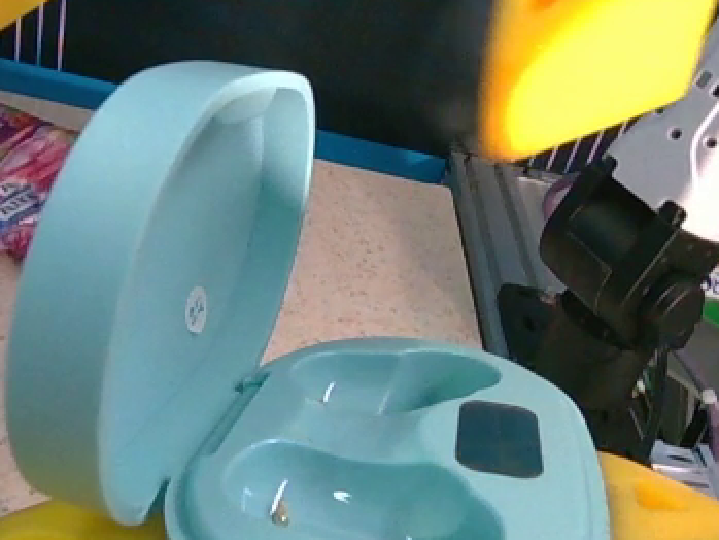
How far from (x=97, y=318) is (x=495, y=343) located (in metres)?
0.490

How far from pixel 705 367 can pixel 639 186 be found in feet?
0.752

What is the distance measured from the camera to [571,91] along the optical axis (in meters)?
0.089

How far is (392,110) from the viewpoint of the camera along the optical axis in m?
0.737

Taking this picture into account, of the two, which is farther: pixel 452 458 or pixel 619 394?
pixel 619 394

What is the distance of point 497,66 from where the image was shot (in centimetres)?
8.3

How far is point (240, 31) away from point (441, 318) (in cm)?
32.7

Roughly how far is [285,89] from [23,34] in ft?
2.282

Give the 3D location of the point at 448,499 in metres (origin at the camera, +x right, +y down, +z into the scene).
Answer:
(0.008, 0.020, 0.070)

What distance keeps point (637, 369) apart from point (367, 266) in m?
0.199

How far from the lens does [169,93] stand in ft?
0.220

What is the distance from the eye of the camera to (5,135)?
512 mm

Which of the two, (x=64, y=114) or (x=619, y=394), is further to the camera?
(x=64, y=114)

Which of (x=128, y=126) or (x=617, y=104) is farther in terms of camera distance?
(x=617, y=104)

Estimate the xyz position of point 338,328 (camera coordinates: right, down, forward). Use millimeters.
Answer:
(-13, 36, 510)

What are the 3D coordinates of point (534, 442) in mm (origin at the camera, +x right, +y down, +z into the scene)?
(17, 16, 76)

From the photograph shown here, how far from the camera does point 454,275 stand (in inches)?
23.14

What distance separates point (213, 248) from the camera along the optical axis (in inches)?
3.70

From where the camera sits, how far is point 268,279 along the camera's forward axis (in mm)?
107

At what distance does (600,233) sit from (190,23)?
0.434m

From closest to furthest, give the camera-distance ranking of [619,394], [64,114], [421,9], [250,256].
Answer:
1. [250,256]
2. [619,394]
3. [64,114]
4. [421,9]

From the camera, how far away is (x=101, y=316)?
58 mm

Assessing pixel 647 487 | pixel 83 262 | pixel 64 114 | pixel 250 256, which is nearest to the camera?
pixel 83 262
